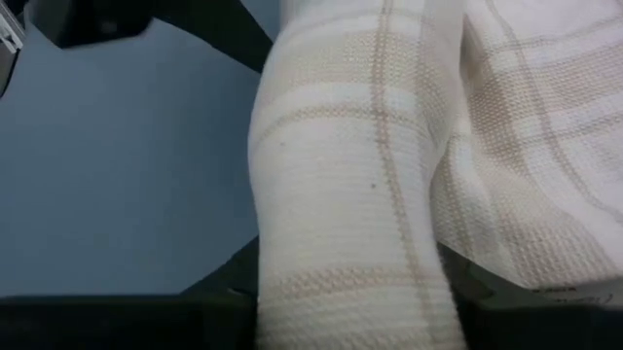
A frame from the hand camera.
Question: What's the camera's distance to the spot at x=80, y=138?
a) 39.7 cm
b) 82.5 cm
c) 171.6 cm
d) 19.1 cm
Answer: d) 19.1 cm

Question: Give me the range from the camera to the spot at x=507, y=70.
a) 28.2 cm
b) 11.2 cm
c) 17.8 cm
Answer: b) 11.2 cm

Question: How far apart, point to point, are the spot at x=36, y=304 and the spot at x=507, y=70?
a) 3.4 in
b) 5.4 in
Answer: b) 5.4 in

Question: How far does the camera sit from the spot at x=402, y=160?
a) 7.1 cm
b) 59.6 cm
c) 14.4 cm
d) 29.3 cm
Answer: a) 7.1 cm

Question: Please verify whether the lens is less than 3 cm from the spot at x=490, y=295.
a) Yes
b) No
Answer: b) No

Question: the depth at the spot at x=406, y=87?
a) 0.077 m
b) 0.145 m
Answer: a) 0.077 m

